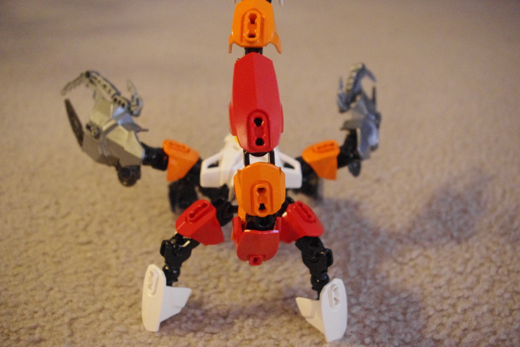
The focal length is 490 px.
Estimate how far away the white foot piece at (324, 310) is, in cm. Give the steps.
Opposite edges: (320, 291), (343, 336)
True span ~ 2.8 cm
Apparent span = sqrt((343 - 320)**2 + (336 - 291)**2) = 51 px
Distance from the camera = focal length * true span / apparent span = 490 * 2.8 / 51 = 26.9 cm
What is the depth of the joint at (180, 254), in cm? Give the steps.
Opposite edges: (194, 239), (166, 285)
True span ~ 3.0 cm
Apparent span = sqrt((194 - 166)**2 + (285 - 239)**2) = 54 px
Distance from the camera = focal length * true span / apparent span = 490 * 3.0 / 54 = 27.2 cm
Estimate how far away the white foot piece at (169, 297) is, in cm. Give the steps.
Opposite edges: (153, 264), (153, 331)
True span ~ 3.9 cm
Apparent span = 331 - 264 = 67 px
Distance from the camera = focal length * true span / apparent span = 490 * 3.9 / 67 = 28.5 cm
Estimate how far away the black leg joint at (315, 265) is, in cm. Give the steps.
Opposite edges: (296, 240), (318, 298)
True span ~ 3.4 cm
Apparent span = sqrt((318 - 296)**2 + (298 - 240)**2) = 62 px
Distance from the camera = focal length * true span / apparent span = 490 * 3.4 / 62 = 26.9 cm
